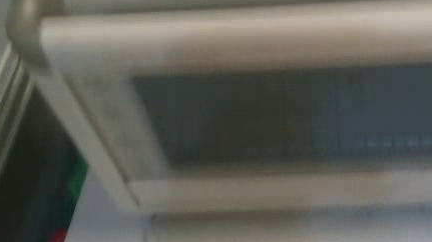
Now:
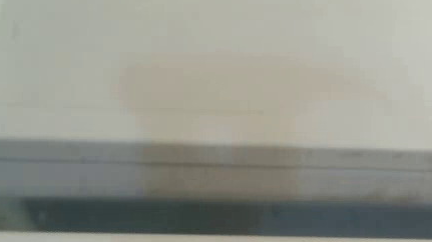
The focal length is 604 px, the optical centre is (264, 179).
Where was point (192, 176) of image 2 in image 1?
out of view
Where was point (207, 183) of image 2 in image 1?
out of view
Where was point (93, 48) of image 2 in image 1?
out of view
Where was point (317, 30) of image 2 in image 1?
out of view
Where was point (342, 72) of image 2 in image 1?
out of view
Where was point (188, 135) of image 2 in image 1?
out of view
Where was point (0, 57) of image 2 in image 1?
out of view
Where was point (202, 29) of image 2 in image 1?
out of view
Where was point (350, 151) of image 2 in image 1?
out of view
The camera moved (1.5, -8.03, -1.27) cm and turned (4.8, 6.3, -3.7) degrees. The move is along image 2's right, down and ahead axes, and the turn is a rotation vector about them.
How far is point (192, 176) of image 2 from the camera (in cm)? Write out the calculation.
In image 1: out of view, so can't triangulate
Depth by eye: about 32.4 cm
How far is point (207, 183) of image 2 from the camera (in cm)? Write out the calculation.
In image 1: out of view, so can't triangulate
Depth by eye: about 32.8 cm
